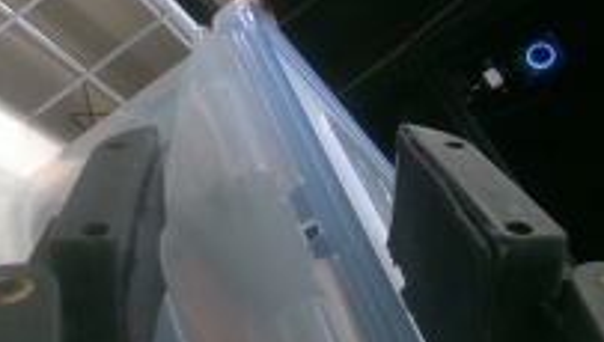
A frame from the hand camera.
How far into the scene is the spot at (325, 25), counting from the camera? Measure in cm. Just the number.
135
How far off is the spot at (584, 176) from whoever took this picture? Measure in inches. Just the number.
53
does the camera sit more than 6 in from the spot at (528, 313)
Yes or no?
No.
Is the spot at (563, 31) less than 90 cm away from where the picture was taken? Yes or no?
No.
